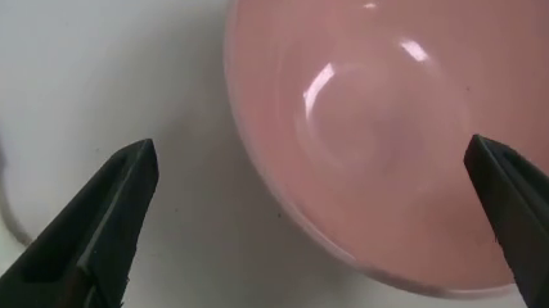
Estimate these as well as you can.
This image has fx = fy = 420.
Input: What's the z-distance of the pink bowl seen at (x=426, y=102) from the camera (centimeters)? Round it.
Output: 20 cm
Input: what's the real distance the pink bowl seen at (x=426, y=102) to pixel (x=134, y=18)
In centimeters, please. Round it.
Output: 14 cm
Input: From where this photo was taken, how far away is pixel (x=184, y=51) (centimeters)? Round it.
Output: 20 cm
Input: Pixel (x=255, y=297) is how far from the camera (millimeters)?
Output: 180 mm
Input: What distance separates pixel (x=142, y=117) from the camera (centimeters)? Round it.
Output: 19 cm
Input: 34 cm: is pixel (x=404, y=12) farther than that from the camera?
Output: No
